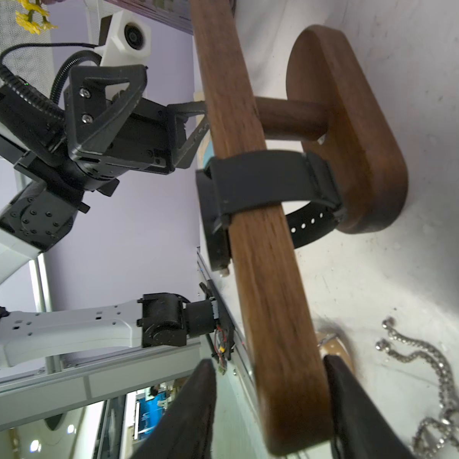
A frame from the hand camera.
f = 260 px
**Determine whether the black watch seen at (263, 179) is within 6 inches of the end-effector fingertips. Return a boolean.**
True

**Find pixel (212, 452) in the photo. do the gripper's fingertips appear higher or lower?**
Higher

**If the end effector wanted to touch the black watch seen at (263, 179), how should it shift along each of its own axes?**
Left 0.1 inches, up 2.4 inches, forward 0.9 inches

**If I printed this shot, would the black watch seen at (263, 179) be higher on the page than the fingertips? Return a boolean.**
True

